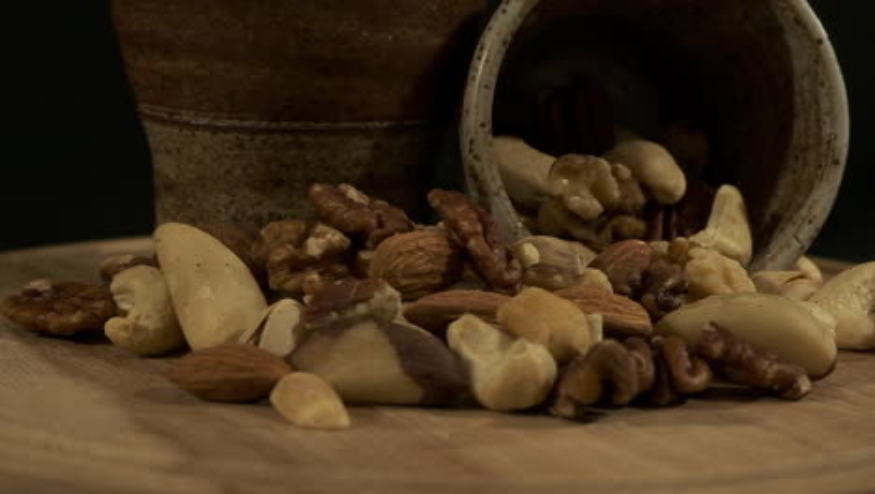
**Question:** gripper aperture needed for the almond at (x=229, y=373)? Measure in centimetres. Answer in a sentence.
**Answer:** The real-world width of the almond at (x=229, y=373) is close to 1.1 centimeters.

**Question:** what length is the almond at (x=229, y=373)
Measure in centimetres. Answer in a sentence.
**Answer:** In real life, the almond at (x=229, y=373) is about 2.3 centimeters long.

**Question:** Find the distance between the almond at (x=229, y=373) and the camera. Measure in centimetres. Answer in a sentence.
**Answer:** From the look of it, the almond at (x=229, y=373) is 37.6 centimeters from the camera.

